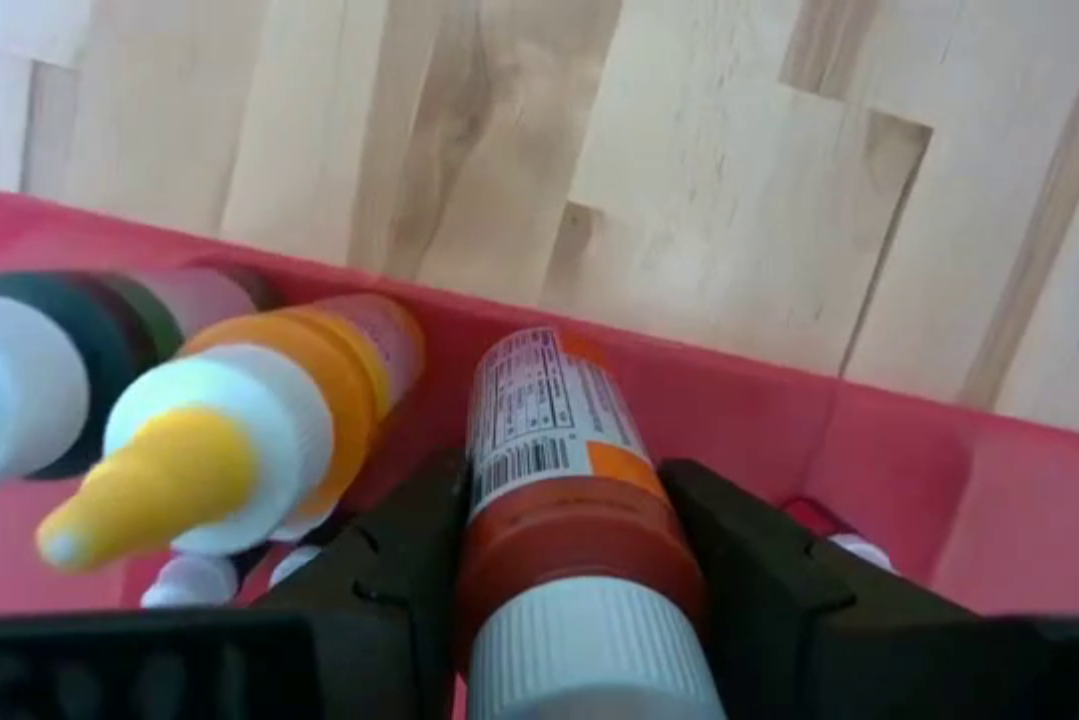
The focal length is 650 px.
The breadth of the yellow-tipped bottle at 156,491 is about 1.2 centimeters.
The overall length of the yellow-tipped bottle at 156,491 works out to 2.5 centimeters.
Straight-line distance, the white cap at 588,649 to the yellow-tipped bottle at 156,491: 5.1 centimeters.
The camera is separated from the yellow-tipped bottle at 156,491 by 7.3 centimeters.
